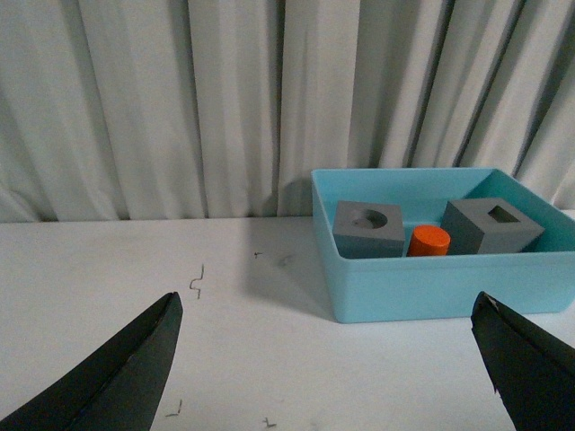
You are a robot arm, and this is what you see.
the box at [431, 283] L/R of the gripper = right
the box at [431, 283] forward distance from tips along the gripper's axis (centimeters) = 22.5
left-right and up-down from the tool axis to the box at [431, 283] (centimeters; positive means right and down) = (14.8, 18.4)
